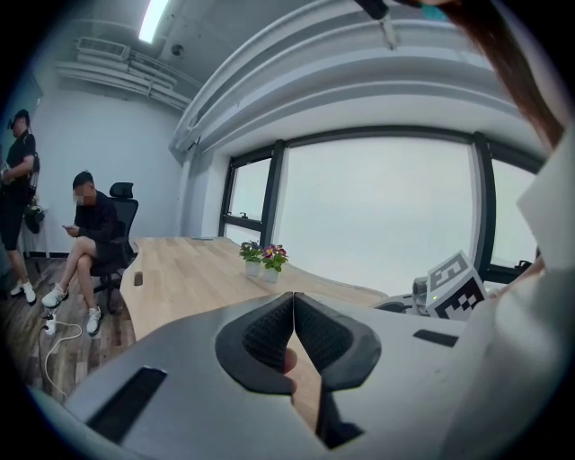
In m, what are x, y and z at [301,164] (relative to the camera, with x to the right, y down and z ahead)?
(0.104, -0.587, 1.184)

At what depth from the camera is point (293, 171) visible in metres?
1.234

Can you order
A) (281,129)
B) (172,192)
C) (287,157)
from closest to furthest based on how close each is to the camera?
1. (281,129)
2. (287,157)
3. (172,192)

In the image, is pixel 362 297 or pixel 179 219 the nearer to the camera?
pixel 362 297

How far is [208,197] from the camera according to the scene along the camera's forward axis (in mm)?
1581

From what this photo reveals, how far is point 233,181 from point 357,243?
5.590 ft

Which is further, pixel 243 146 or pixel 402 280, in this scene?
pixel 243 146

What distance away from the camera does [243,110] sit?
103.6 centimetres

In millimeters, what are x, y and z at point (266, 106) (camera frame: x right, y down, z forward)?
(-215, -1105, 975)

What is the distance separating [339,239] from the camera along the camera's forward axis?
3.246 ft

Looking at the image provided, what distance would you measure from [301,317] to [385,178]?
3.449ft

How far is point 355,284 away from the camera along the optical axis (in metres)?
0.899

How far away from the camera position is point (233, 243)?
1.060 meters

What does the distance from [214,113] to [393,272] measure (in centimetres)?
207.6

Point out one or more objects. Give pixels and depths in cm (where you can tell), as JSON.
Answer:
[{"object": "potted flowers", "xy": [267, 260], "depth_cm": 50.1}, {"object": "seated person", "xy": [85, 247]}]

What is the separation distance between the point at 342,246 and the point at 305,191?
0.553 metres

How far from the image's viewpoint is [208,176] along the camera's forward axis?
155.0 cm

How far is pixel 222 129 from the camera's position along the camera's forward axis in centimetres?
136.5
